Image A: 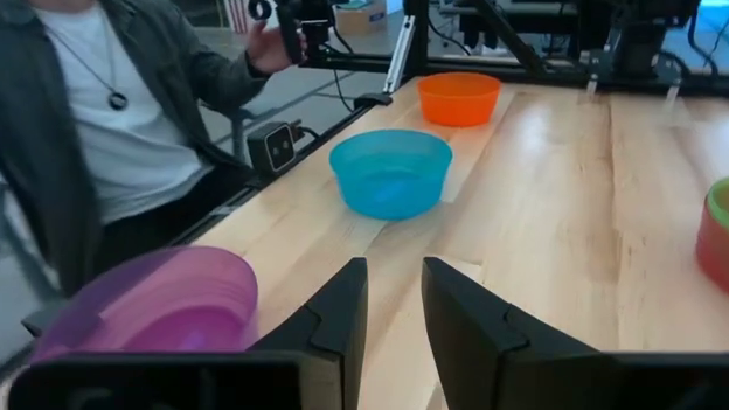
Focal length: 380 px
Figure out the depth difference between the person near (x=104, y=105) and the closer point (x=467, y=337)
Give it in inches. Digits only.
15.2

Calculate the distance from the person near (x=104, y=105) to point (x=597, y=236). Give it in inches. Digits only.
21.8

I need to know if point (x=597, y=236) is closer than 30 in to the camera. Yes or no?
Yes.

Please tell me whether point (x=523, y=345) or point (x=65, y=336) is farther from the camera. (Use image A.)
point (x=65, y=336)

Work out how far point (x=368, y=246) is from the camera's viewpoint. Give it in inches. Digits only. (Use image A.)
12.7

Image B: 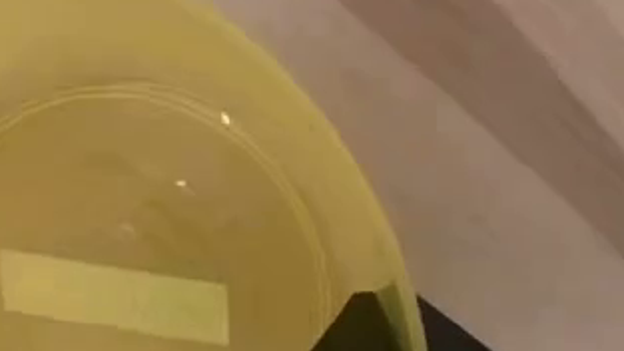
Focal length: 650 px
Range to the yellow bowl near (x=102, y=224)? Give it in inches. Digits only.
5.2

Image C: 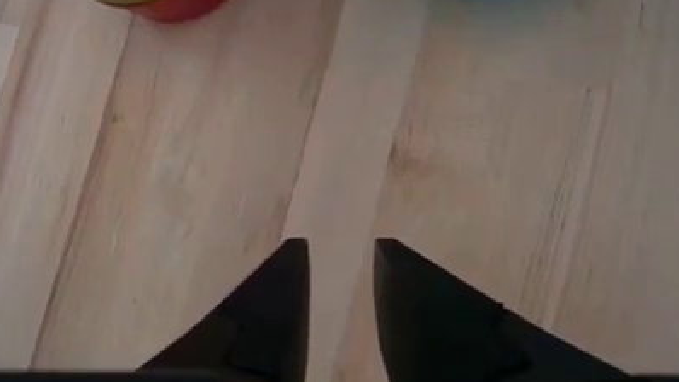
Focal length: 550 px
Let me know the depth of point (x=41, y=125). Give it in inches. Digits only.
13.8

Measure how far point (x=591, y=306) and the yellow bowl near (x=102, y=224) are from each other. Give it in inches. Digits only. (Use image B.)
4.0

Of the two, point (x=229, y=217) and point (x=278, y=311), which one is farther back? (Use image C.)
point (x=229, y=217)

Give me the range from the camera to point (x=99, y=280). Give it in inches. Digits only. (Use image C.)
12.8

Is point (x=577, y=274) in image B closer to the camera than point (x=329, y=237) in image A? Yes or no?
Yes.

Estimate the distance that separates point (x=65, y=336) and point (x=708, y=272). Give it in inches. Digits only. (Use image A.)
16.7

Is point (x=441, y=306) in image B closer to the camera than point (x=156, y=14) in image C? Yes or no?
Yes.

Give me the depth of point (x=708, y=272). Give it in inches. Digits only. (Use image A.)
10.7

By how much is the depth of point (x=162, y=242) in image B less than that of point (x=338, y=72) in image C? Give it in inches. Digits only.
6.9

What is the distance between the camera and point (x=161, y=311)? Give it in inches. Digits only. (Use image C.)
12.3

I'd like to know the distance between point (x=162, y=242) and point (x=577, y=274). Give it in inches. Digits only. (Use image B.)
3.3

